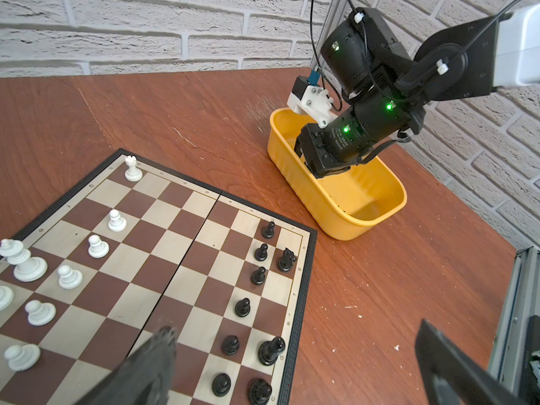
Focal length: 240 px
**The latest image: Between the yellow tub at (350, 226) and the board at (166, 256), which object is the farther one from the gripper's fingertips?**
the yellow tub

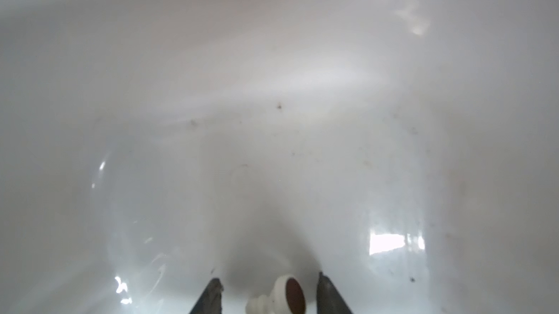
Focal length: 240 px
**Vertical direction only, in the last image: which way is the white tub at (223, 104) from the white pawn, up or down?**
up

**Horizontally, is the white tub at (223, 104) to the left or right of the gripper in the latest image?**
left

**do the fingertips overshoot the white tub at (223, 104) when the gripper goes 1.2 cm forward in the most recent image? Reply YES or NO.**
NO

